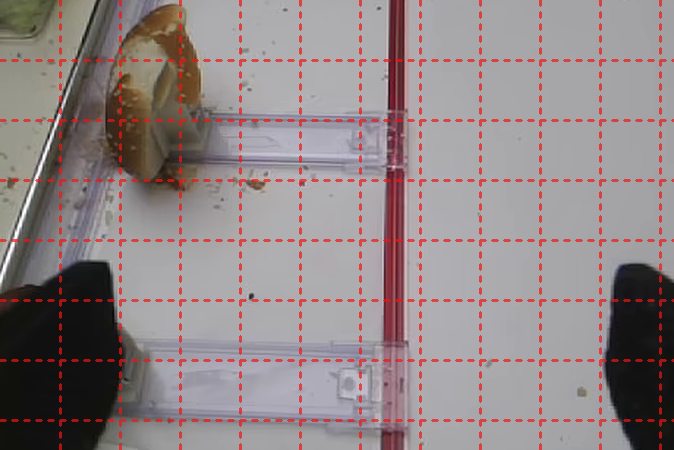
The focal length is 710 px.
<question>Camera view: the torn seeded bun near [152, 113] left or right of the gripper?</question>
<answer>left</answer>
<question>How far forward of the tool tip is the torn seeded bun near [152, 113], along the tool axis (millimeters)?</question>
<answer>218mm</answer>
